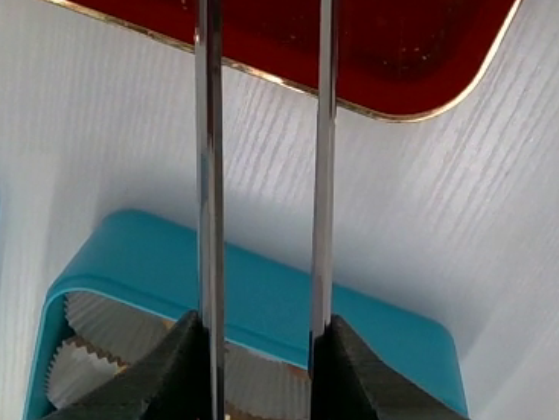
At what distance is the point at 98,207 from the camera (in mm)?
272

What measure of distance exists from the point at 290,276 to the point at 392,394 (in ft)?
0.580

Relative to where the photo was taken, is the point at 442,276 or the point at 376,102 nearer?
the point at 376,102

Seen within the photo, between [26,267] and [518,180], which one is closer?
[518,180]

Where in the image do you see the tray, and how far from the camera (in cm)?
[427, 8], 21.5 cm

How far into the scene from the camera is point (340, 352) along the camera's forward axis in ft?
0.364

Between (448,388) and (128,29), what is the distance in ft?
0.630

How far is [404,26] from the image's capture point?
218mm

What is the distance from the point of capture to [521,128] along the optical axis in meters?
0.232

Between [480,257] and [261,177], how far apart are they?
4.01 inches

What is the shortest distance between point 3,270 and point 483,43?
242 millimetres

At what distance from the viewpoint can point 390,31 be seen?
220 mm

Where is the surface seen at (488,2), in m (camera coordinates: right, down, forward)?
(0.071, -0.071, 0.209)

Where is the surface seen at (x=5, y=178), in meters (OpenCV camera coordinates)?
(-0.125, -0.014, 0.271)

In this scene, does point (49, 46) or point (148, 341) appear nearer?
point (49, 46)

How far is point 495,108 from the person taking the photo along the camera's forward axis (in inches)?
9.05

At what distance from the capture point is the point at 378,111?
215 mm

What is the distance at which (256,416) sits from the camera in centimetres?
28.1
